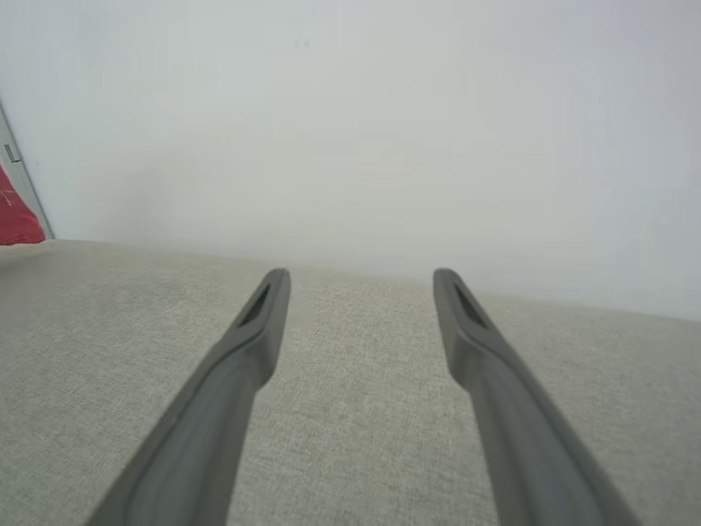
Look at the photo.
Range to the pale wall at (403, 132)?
47.8 centimeters
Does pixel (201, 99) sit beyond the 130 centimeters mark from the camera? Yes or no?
No
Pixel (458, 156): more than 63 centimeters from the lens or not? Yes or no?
No
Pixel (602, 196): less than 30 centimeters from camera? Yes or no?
No
